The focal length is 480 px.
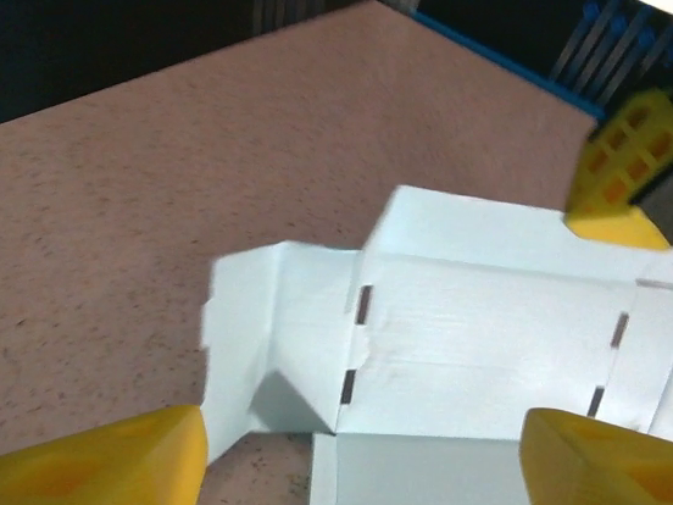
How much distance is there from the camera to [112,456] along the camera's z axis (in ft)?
0.234

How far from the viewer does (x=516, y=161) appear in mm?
483

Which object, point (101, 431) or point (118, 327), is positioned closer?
point (101, 431)

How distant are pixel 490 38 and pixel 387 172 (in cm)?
38.1

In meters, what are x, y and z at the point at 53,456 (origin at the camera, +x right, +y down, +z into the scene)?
(-0.043, 0.031, 0.072)

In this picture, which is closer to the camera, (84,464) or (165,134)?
(84,464)

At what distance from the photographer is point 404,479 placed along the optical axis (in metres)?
0.248

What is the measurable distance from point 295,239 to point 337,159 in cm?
10.7

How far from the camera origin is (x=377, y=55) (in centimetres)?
57.4

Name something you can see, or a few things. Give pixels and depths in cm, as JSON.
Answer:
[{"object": "paper box", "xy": [490, 344], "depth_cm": 24.5}]

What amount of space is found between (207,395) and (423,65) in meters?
0.505

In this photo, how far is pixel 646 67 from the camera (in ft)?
1.863

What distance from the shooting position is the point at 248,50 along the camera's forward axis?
0.517m

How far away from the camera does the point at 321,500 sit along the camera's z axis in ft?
0.775

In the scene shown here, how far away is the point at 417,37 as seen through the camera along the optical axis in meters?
0.632

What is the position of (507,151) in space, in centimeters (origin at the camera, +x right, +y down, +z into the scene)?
(18.0, -10.6, 49.2)

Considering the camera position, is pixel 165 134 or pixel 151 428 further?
pixel 165 134

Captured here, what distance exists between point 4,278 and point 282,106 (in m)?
0.275
